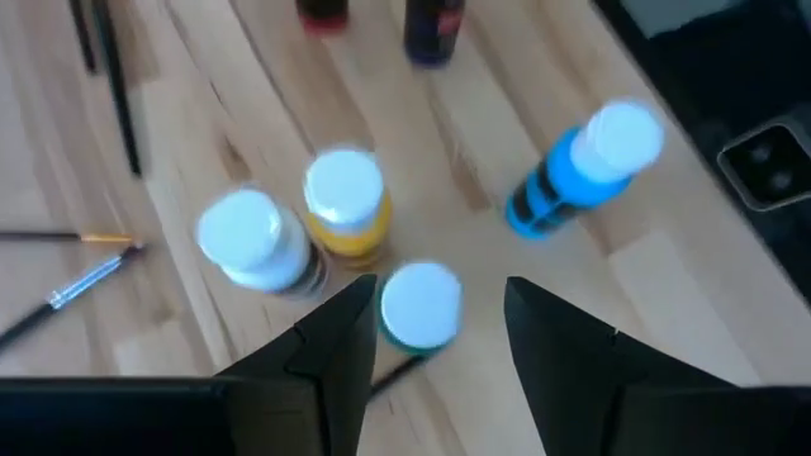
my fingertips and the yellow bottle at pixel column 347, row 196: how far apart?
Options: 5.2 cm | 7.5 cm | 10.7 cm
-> 5.2 cm
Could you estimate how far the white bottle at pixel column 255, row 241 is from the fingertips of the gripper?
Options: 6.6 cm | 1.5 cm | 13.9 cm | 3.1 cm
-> 6.6 cm
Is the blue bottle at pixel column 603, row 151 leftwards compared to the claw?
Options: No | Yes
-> No
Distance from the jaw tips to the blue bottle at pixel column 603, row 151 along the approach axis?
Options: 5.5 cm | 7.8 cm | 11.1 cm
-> 5.5 cm
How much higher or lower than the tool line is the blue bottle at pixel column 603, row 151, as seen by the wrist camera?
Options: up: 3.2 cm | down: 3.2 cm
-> up: 3.2 cm
